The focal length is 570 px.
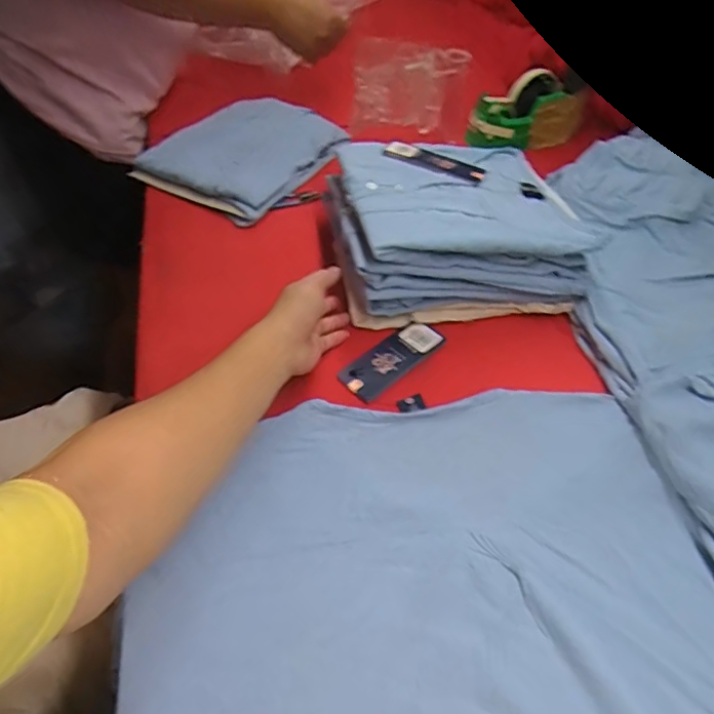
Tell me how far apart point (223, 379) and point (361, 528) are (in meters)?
0.17

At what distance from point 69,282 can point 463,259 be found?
1155 mm

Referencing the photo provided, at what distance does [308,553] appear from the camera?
455 millimetres

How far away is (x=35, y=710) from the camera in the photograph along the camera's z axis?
1.888 feet

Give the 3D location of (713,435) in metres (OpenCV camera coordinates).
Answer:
(0.299, 0.066, 0.480)

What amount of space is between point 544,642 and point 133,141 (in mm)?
852

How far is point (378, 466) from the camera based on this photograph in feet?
1.66

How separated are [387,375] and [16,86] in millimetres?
639

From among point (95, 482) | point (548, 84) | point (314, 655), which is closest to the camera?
point (95, 482)

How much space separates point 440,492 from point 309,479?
0.372 ft

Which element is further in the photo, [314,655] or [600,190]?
[600,190]

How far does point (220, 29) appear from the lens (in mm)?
944

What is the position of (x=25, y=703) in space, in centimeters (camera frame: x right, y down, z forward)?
(-32.7, 34.1, 56.3)

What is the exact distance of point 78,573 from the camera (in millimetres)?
261

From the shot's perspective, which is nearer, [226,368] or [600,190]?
[226,368]

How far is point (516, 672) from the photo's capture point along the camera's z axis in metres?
0.40

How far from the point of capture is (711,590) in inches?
17.38

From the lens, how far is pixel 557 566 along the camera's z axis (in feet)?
1.47

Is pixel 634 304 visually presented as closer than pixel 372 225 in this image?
No

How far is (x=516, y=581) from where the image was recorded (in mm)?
439

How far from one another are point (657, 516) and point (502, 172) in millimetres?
417

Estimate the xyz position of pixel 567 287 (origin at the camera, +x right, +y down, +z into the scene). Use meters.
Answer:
(0.231, -0.076, 0.625)

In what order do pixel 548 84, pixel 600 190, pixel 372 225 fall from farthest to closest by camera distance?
pixel 548 84
pixel 600 190
pixel 372 225
